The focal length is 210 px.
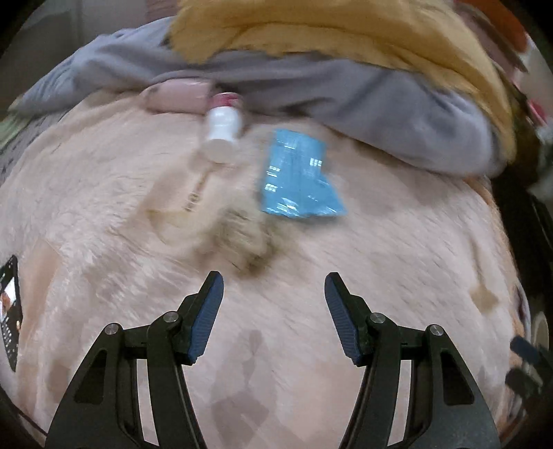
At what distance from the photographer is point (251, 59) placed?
0.785 ft

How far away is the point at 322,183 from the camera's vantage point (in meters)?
0.21

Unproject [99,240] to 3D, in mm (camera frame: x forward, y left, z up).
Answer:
(155, 167, -15)

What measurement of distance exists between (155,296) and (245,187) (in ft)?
0.45

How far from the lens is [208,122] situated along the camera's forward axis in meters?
0.23

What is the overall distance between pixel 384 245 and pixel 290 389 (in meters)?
0.17

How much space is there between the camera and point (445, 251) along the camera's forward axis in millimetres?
197

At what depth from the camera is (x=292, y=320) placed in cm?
15.8

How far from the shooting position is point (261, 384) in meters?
0.12

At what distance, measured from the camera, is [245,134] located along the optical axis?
26.5cm

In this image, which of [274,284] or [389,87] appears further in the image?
[389,87]

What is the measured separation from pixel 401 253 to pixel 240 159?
21.2cm

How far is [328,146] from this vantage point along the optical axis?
0.27m

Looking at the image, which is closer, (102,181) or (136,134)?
(102,181)

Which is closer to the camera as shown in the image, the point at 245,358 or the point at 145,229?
the point at 245,358

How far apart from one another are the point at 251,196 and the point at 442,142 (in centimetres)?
23.9

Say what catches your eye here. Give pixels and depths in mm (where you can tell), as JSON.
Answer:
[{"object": "blue foil wrapper", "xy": [297, 176], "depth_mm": 196}, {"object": "crumpled beige wad", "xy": [241, 238], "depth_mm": 156}, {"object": "small white bottle", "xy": [223, 129], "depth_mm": 224}, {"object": "mustard cloth", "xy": [328, 31]}, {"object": "pink sock", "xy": [176, 94], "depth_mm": 269}, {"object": "phone", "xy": [10, 311]}]

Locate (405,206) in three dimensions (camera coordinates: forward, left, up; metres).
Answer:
(0.233, -0.168, 0.024)
